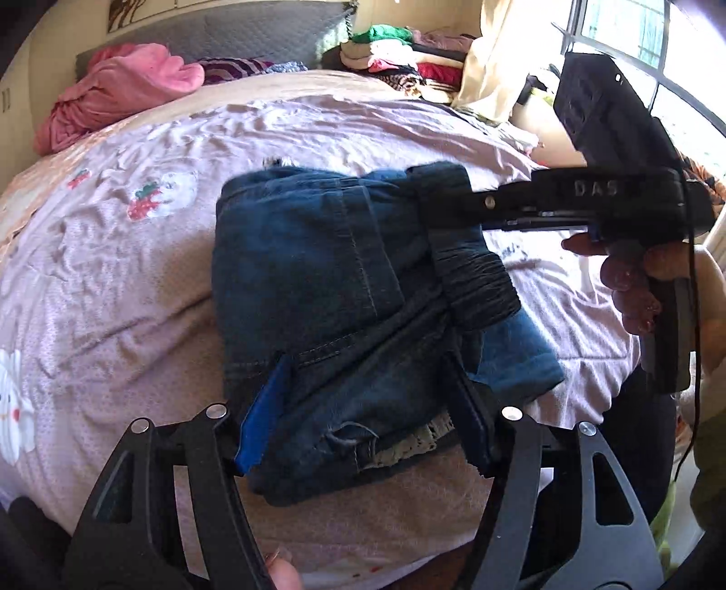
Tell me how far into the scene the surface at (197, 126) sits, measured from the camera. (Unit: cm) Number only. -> 40.8
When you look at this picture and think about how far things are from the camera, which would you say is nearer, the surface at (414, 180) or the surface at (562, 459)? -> surface at (562, 459)
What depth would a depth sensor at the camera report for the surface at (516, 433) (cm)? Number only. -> 6.1
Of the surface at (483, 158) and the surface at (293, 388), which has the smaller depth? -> surface at (293, 388)
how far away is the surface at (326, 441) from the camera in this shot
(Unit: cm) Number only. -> 10.0
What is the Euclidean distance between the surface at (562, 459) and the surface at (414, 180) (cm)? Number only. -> 14.5
